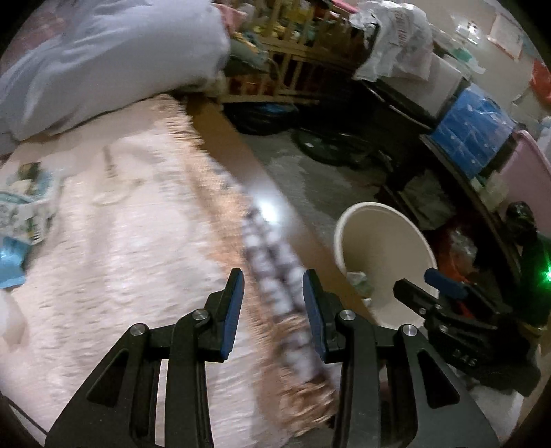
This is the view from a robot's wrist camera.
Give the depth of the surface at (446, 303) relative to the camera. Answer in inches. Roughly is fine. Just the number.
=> 5
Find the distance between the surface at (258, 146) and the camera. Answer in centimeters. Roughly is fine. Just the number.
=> 101
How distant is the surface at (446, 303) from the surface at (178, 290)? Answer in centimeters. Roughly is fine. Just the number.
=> 21
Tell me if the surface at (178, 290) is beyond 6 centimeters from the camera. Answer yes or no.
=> Yes
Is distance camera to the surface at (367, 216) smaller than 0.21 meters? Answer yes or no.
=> No
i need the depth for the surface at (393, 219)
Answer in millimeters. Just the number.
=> 409
